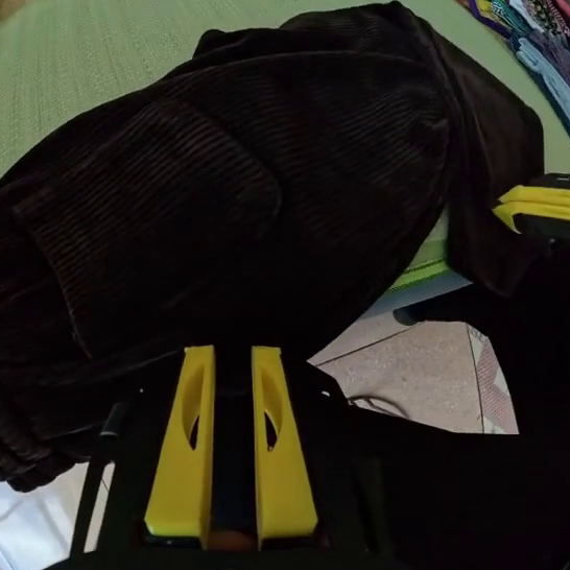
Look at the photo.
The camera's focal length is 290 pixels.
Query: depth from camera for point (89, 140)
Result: 18.4 centimeters
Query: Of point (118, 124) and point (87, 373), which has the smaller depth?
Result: point (87, 373)
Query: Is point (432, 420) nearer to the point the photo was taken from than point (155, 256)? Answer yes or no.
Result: no
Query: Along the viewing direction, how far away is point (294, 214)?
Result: 20.6 centimeters
